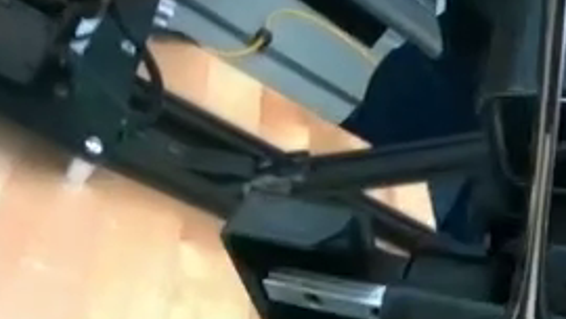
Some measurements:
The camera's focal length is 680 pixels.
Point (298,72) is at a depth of 2.431 m.
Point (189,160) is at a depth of 0.440 m.
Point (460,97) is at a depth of 1.034 m.
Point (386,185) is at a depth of 0.437 m.
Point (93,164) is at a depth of 0.401 m.
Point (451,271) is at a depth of 0.163 m.
